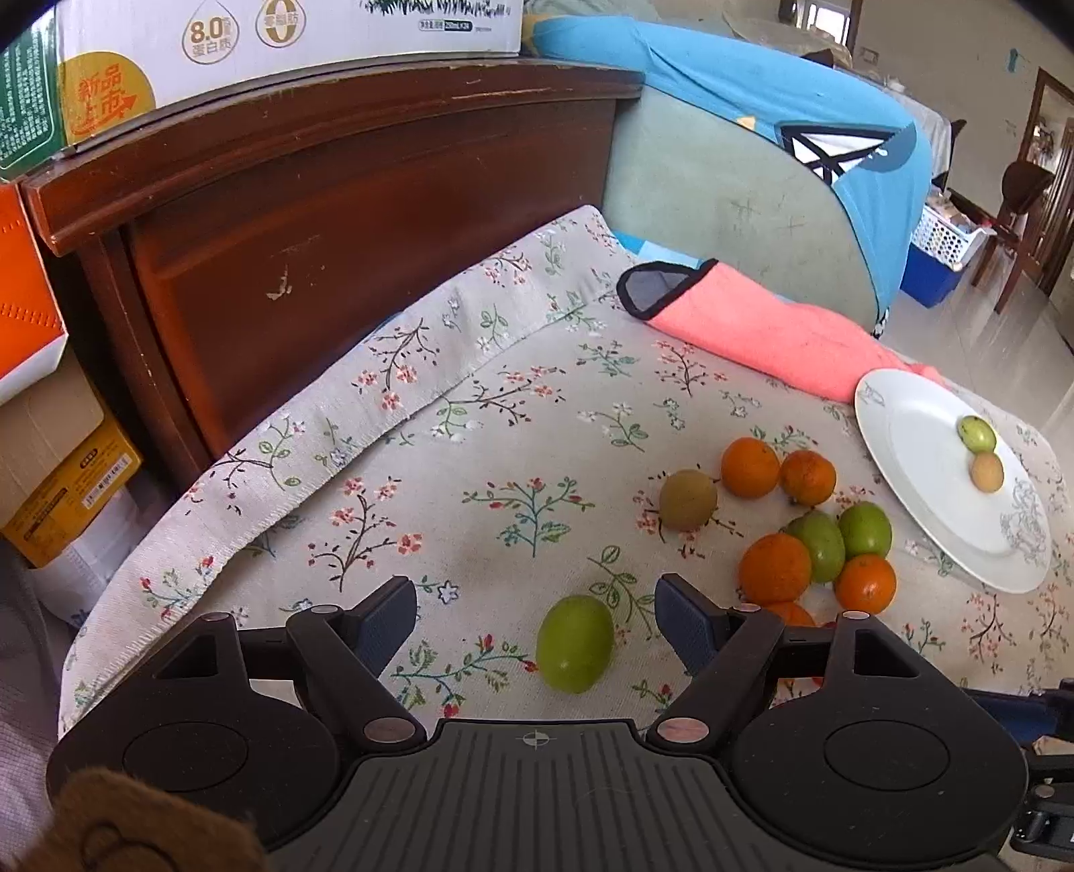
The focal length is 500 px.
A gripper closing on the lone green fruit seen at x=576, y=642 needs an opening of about 2.8 centimetres.
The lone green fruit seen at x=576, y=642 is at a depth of 16.4 centimetres.
